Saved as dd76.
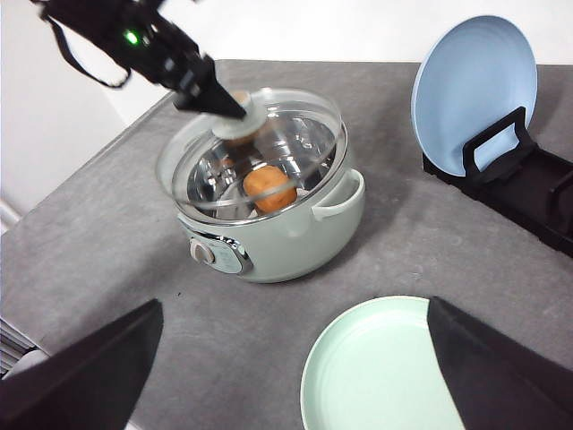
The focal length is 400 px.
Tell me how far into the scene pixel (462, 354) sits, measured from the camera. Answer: 103 mm
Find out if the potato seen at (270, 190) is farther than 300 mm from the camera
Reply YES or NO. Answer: YES
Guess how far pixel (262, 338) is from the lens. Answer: 495 mm
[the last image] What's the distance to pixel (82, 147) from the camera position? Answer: 1537 mm
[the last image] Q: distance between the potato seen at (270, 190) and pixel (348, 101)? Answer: 358 mm
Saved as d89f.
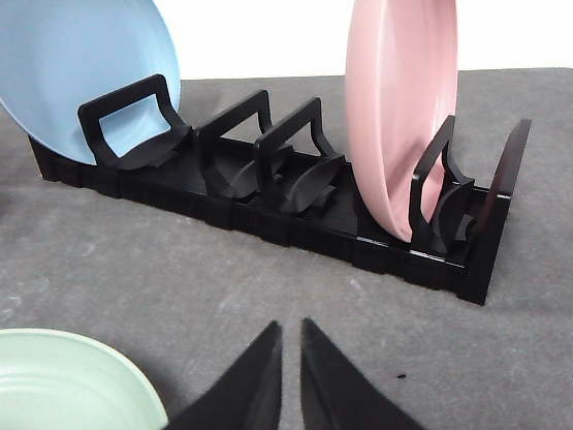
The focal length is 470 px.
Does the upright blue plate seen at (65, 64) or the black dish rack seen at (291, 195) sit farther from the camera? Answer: the upright blue plate
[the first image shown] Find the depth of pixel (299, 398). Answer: 433 mm
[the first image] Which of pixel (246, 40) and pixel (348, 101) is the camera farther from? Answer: pixel (246, 40)
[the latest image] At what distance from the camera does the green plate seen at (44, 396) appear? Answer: 236 mm
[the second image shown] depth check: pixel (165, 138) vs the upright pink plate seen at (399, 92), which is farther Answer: pixel (165, 138)
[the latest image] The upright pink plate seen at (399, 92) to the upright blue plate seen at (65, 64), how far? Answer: 294 mm
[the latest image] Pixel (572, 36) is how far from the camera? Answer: 640 mm
